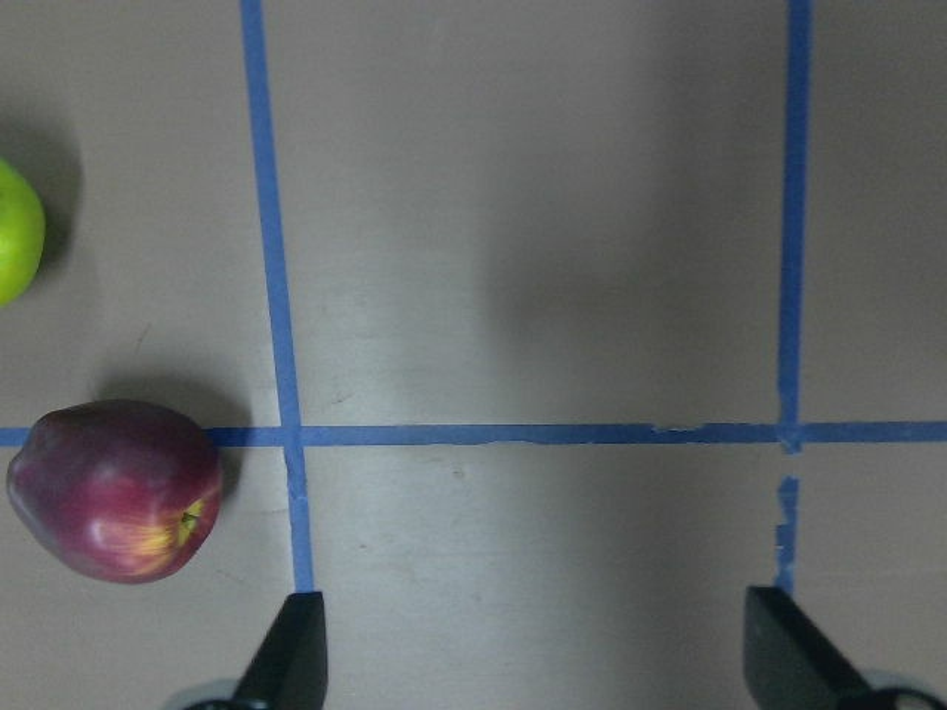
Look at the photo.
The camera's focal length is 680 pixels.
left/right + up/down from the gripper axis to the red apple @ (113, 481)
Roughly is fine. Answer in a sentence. Correction is 15 centimetres left and 0 centimetres up.
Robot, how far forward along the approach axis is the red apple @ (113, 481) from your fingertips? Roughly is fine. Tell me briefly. Close to 9 centimetres.
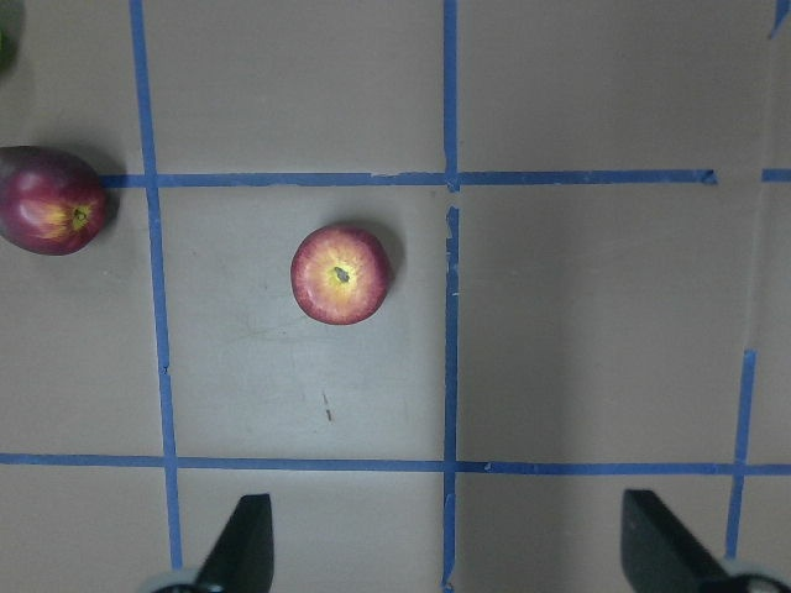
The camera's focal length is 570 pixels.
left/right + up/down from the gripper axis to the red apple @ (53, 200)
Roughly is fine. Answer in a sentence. Correction is 27 centimetres left and 10 centimetres up.
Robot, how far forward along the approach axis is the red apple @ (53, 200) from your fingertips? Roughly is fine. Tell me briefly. Close to 27 centimetres.
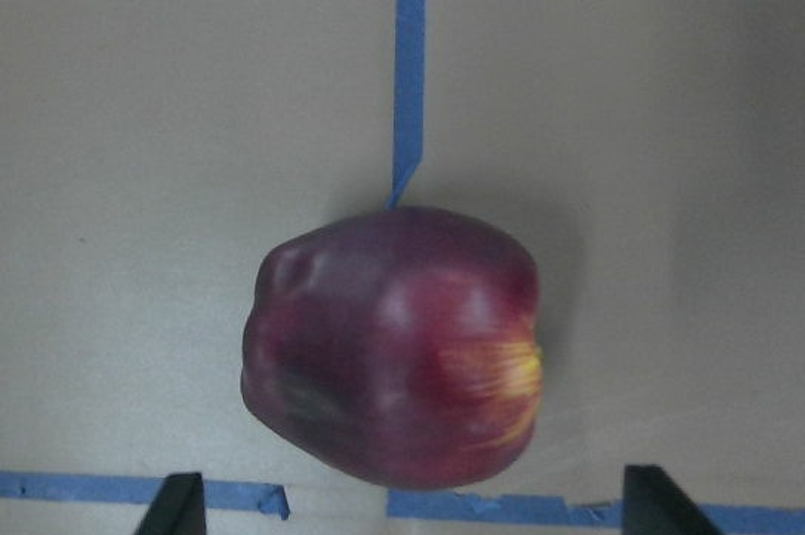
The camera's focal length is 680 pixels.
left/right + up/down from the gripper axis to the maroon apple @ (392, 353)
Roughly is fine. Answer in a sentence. Correction is 0 centimetres left and 3 centimetres up.
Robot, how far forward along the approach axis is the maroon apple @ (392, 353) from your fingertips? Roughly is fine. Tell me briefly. Close to 2 centimetres.
